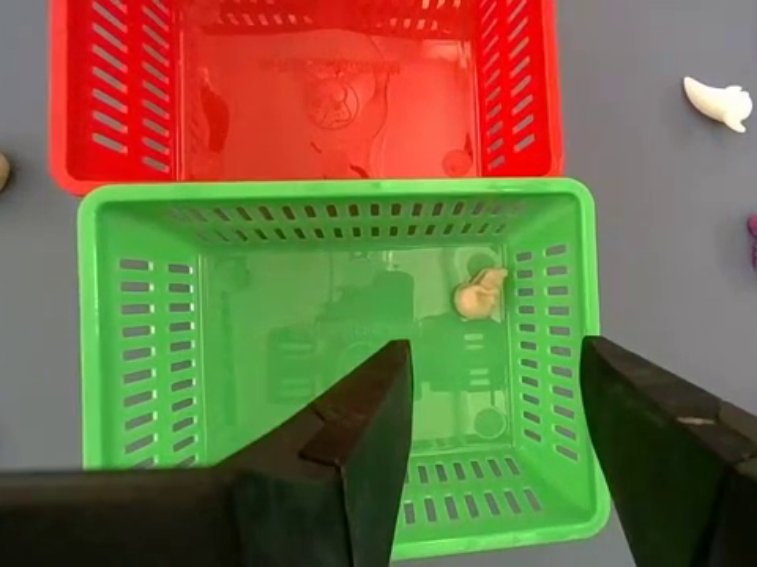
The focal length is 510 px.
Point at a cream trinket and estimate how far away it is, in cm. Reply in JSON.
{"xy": [480, 295], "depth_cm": 20.1}
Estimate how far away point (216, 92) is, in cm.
20.7
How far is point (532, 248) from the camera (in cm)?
19.4
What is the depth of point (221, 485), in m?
0.035
